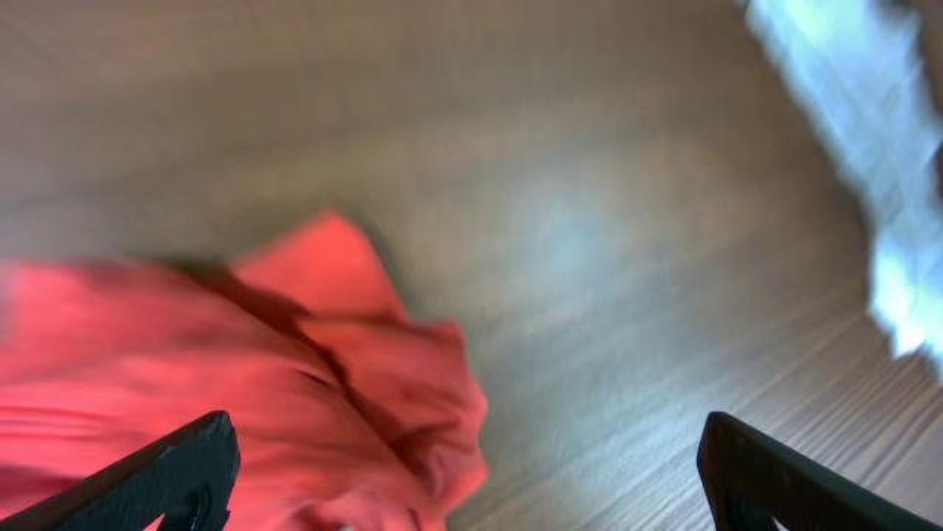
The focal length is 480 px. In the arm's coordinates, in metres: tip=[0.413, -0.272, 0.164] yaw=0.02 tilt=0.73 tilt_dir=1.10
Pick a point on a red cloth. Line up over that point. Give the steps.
Red cloth: at (283, 344)
Spot straight below the gripper: (345, 382)
Error right in the picture ~ -0.032 m
Error up in the picture ~ 0.019 m
Picture right, in the arm's axes = (cos(yaw), sin(yaw)) = (cos(0.02), sin(0.02)) = (1.000, 0.020)
Picture up, in the arm's axes = (-sin(yaw), cos(yaw)) = (-0.020, 1.000)
Move = error right * picture right + error up * picture up = -0.032 * (1.000, 0.020) + 0.019 * (-0.020, 1.000) = (-0.032, 0.018) m
Target = tip + move = (0.413, -0.272) + (-0.032, 0.018) = (0.381, -0.254) m
Length of the move = sqrt((-0.032)**2 + 0.018**2) = 0.037 m
Lined up already (within 0.02 m)? 0.037 >= 0.02, so no
